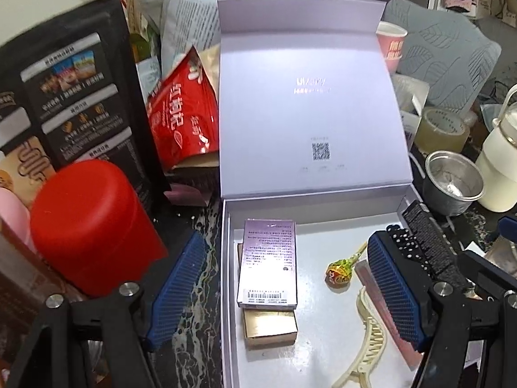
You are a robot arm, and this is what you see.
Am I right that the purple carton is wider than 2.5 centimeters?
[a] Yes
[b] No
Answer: a
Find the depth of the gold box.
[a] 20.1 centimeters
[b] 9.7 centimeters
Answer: a
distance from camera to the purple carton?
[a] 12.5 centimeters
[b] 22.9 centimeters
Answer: b
